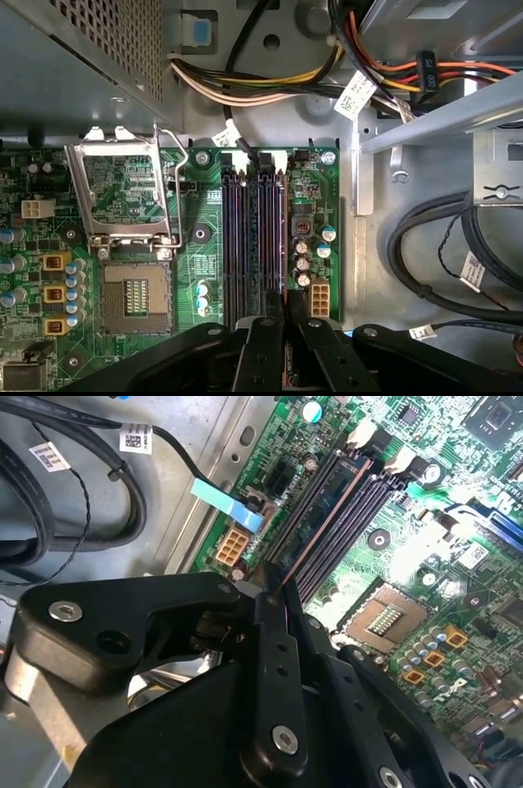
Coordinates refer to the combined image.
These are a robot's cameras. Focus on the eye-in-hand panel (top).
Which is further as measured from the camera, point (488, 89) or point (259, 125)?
point (259, 125)

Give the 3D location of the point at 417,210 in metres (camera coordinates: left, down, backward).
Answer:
(-0.095, 0.006, -0.197)

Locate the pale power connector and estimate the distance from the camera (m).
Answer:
[319,297], 0.177 m

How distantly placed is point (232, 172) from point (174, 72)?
2.41 inches

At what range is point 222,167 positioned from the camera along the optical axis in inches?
6.64

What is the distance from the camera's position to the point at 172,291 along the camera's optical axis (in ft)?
0.612

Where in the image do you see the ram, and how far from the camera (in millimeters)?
(284, 244), 174 millimeters

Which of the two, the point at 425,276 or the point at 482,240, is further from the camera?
the point at 425,276

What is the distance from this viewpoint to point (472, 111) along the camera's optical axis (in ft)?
0.293

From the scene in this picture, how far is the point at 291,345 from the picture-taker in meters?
0.121

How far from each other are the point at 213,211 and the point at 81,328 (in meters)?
0.104

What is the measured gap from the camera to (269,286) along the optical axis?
0.573ft

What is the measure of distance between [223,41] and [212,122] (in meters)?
0.049

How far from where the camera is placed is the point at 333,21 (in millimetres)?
135

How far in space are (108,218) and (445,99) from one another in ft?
0.690

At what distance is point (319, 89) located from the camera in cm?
18.2

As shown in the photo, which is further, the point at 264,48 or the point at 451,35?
the point at 264,48

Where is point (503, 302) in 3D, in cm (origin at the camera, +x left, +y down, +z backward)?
(-15.0, 6.4, -19.8)

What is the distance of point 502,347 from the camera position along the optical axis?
0.659ft

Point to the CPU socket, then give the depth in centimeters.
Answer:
(134, 307), 18.7 centimeters
